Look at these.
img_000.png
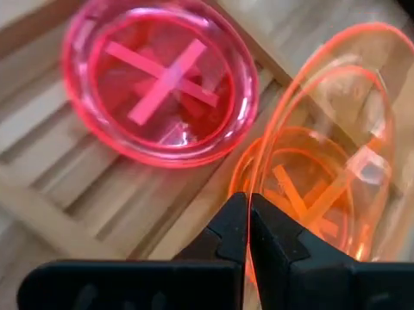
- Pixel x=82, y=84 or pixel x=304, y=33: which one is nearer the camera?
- Pixel x=82, y=84.
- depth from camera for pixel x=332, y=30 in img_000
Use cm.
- 36 centimeters.
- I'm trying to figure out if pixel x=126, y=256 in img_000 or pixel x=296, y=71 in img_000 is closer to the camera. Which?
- Pixel x=126, y=256 in img_000.
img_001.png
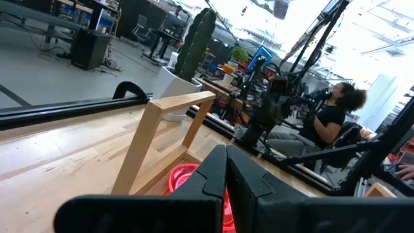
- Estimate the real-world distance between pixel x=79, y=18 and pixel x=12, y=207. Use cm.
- 443 centimeters.
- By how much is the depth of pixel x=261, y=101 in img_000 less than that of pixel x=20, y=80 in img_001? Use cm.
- 203 centimeters.
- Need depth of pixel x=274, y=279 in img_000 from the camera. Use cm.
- 7 centimeters.
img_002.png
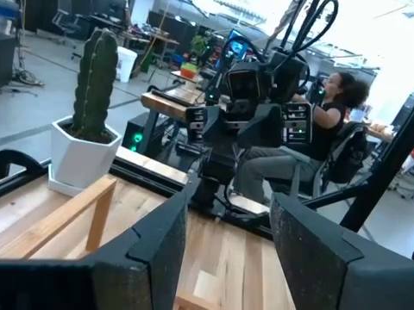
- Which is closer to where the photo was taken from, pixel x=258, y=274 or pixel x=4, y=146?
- Pixel x=258, y=274.
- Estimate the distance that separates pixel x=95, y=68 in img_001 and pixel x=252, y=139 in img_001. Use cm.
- 394 centimeters.
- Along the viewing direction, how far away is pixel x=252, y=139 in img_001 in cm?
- 75 centimeters.
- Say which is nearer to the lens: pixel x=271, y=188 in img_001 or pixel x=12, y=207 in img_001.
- Pixel x=271, y=188 in img_001.
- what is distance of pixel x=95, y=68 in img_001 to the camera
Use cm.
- 383 centimeters.
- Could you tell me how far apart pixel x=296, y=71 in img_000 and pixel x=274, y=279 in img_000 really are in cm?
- 27 centimeters.
